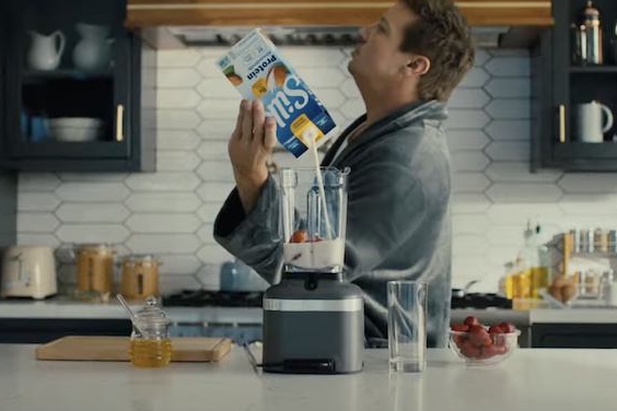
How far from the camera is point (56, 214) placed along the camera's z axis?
175 inches

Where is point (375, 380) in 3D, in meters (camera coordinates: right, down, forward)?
(0.11, 0.28, 1.65)

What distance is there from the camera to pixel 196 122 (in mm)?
4424

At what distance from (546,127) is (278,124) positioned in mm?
2317

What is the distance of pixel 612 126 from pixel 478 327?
2.52 meters

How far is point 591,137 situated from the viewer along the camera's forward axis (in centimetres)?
397

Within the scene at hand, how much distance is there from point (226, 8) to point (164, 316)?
7.57 ft

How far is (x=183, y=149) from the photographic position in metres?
4.43

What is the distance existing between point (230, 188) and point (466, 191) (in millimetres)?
996

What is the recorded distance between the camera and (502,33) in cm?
405

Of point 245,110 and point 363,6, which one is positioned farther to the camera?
point 363,6

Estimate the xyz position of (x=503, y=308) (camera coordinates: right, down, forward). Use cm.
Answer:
(71, 38, 374)

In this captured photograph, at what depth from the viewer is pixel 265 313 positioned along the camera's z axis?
174 centimetres

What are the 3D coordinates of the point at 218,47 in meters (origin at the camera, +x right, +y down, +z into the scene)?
(-0.38, -0.66, 4.37)

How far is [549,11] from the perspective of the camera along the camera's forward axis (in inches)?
153

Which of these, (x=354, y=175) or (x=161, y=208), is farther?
(x=161, y=208)

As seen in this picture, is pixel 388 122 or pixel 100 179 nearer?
pixel 388 122

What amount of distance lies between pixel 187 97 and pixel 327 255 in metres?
2.80

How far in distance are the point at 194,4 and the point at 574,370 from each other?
8.41 ft

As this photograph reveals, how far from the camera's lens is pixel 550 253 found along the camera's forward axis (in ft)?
14.2

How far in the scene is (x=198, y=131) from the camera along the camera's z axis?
442 centimetres
